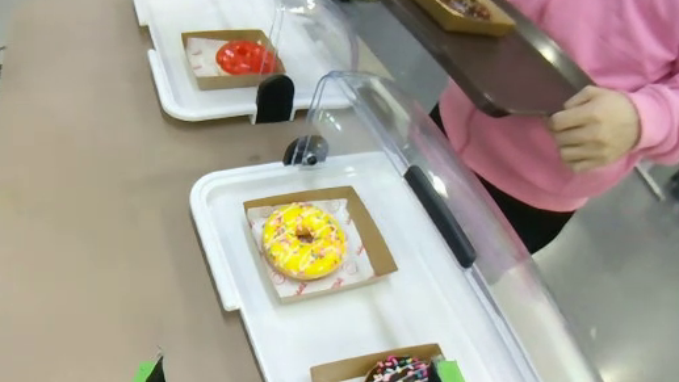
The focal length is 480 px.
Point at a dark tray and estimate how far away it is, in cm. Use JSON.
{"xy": [506, 75], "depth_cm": 50.2}
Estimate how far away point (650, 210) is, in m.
2.341
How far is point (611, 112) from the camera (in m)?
0.400
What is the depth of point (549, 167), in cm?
64.6
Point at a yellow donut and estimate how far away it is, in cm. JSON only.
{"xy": [305, 243], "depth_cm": 51.0}
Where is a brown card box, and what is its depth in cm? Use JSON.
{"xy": [384, 265], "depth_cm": 51.8}
